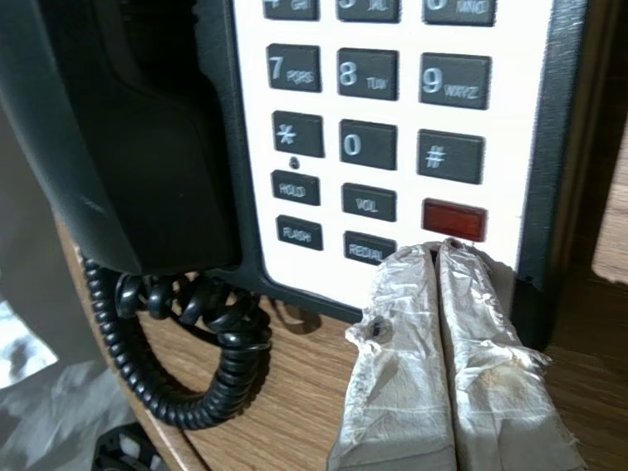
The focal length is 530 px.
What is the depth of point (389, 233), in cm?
13.0
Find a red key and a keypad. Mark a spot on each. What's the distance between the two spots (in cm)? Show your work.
Red key: pixel (453, 218), depth: about 11.9 cm
Keypad: pixel (375, 134), depth: about 11.9 cm
Difference in the image plane: about 2.6 cm
Depth difference = 11.9 - 11.9 = 0.0 cm
Total distance = sqrt(difference in the image plane^2 + depth difference^2) = sqrt(2.6^2 + 0.0^2) = 2.6 cm
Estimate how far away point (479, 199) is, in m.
0.114
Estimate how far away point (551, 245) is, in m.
0.111
